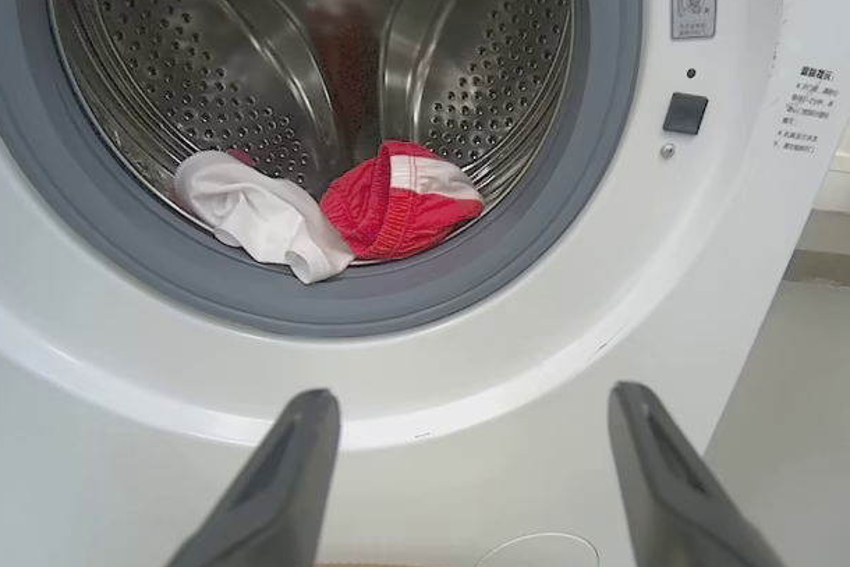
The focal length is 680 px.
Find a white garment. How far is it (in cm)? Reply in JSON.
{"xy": [250, 206], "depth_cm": 41.5}
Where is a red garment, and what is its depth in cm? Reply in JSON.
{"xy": [399, 199], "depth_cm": 46.0}
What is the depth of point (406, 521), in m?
0.522
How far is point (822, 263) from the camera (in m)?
1.379
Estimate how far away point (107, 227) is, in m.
0.373
